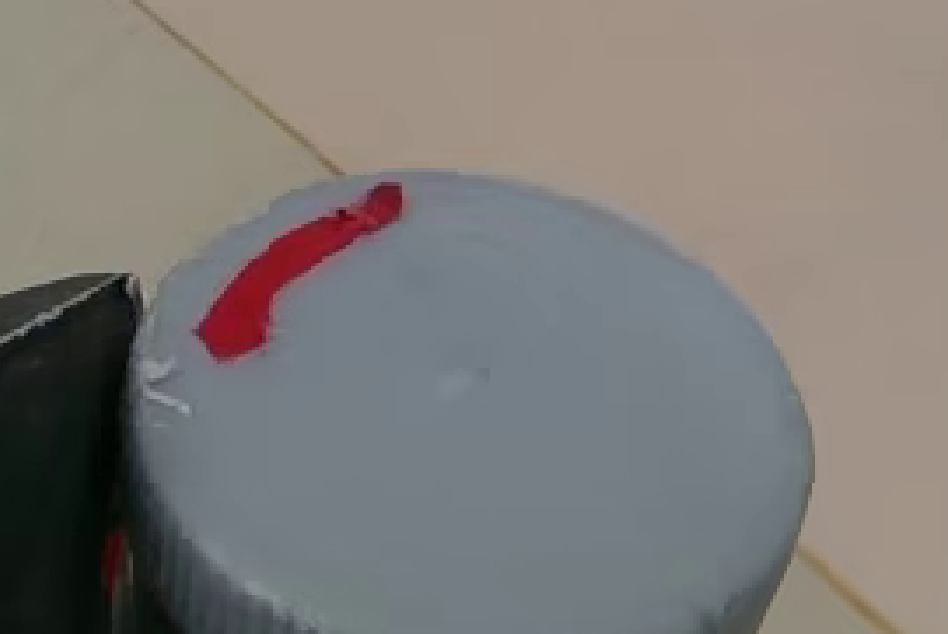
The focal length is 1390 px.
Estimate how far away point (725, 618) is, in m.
0.079
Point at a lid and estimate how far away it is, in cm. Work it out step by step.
Position in the image: (463, 429)
Opposite edges: (139, 456), (811, 473)
Size in the image = sqrt((811 - 139)^2 + (473 - 456)^2) = 672 px
Physical size: about 4.2 cm
Distance from the camera = focal length * physical size / size in the image = 1390 * 4.2 / 672 = 8.7 cm
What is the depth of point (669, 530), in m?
0.082
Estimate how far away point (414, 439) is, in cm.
7.9
